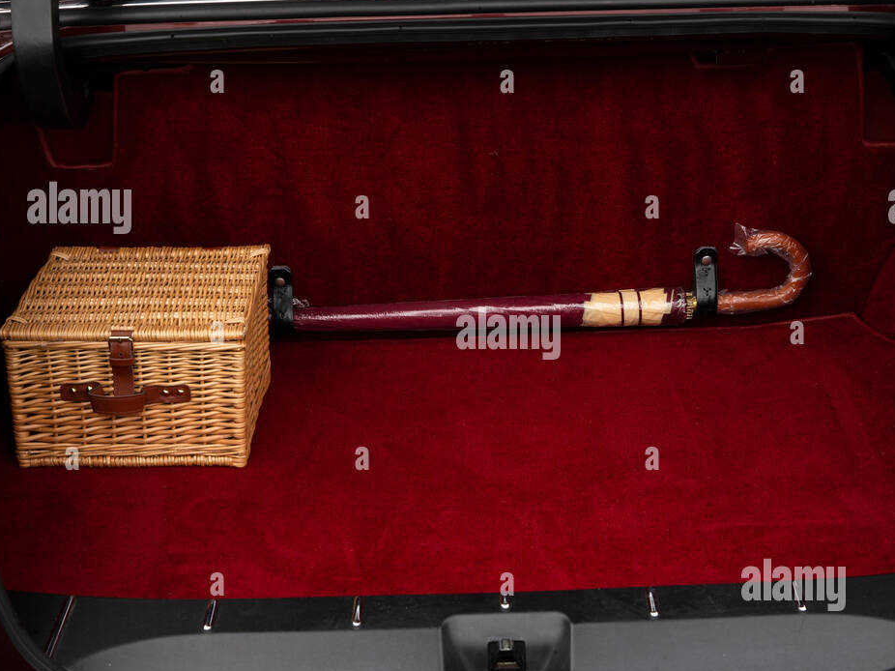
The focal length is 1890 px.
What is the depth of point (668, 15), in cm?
227.4
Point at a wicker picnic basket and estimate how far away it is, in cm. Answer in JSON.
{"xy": [139, 356], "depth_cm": 245.6}
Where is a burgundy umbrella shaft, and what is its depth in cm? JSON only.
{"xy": [508, 308], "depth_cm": 270.8}
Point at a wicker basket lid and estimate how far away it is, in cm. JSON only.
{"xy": [142, 294], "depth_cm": 250.9}
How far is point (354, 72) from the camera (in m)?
2.59
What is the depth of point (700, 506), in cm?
239.0
